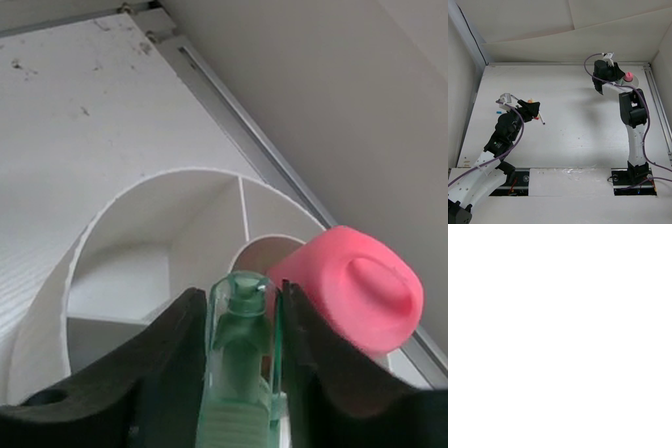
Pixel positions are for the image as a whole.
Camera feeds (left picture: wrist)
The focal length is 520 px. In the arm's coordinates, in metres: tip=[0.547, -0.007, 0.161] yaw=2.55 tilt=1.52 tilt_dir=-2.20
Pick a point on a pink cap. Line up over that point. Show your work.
Pink cap: at (358, 291)
Going straight down, the gripper lands at: (244, 296)
Offset right in the image ≈ 0.028 m
Offset up in the image ≈ 0.002 m
Image right, in the arm's axes = (cos(yaw), sin(yaw)) = (cos(2.55), sin(2.55)) = (-0.830, 0.558)
Image up, in the arm's axes = (-sin(yaw), cos(yaw)) = (-0.558, -0.830)
Move = offset right × image right + offset up × image up = 0.028 × (-0.830, 0.558) + 0.002 × (-0.558, -0.830) = (-0.024, 0.014) m
New position = tip + move = (0.547, -0.007) + (-0.024, 0.014) = (0.523, 0.007) m
Distance to move = √((-0.024)² + 0.014²) = 0.028 m
Lined up before moving (within 0.02 m)? 0.028 ≥ 0.02, so no
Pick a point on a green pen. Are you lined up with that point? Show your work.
Green pen: at (237, 435)
Going straight down, the gripper lands at: (244, 296)
Offset right in the image ≈ -0.002 m
Offset up in the image ≈ -0.039 m
Image right, in the arm's axes = (cos(yaw), sin(yaw)) = (cos(2.55), sin(2.55)) = (-0.830, 0.558)
Image up, in the arm's axes = (-sin(yaw), cos(yaw)) = (-0.558, -0.830)
Move = offset right × image right + offset up × image up = -0.002 × (-0.830, 0.558) + (-0.039) × (-0.558, -0.830) = (0.023, 0.031) m
New position = tip + move = (0.547, -0.007) + (0.023, 0.031) = (0.570, 0.024) m
Distance to move = √(0.023² + 0.031²) = 0.039 m
Lined up (within 0.02 m)? 0.039 ≥ 0.02, so no
